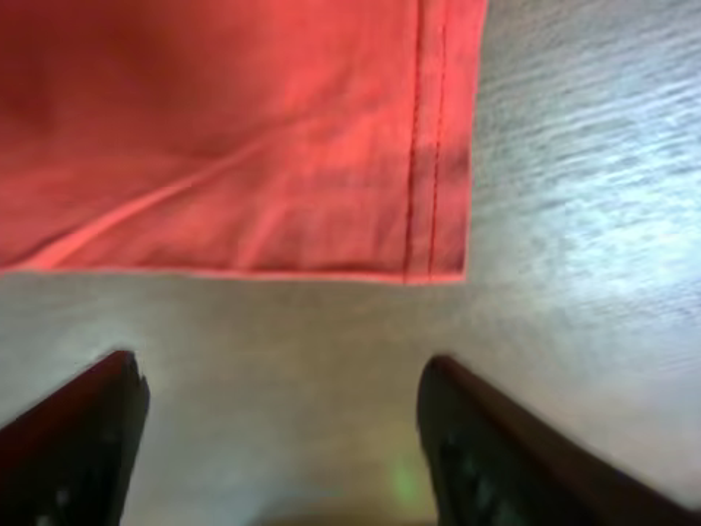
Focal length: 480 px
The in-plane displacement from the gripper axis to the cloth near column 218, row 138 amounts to 1.8 centimetres left and 4.7 centimetres up.
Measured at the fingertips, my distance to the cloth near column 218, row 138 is 8.3 centimetres.
